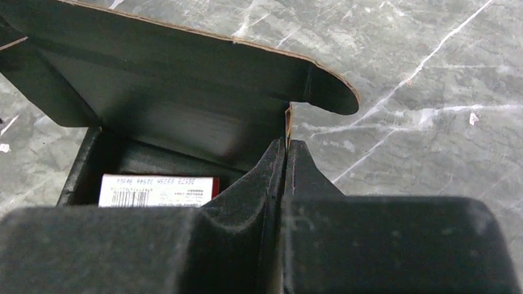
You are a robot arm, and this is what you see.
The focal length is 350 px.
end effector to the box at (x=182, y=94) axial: 2.1 cm.
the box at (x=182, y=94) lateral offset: 4.8 cm left.
